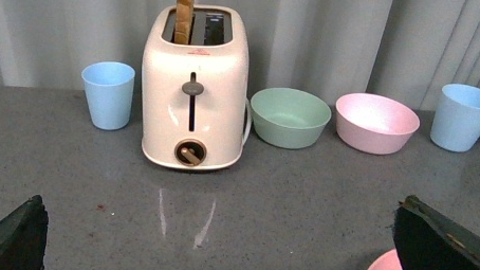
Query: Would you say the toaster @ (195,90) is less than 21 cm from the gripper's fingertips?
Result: no
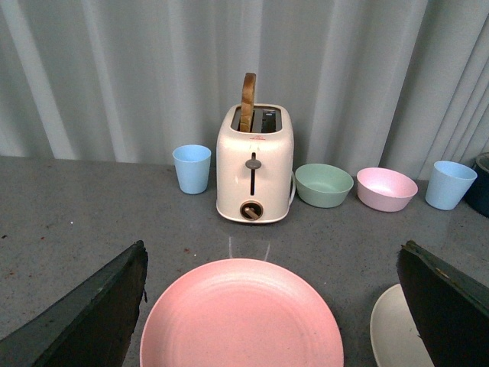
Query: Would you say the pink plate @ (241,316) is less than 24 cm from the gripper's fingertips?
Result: no
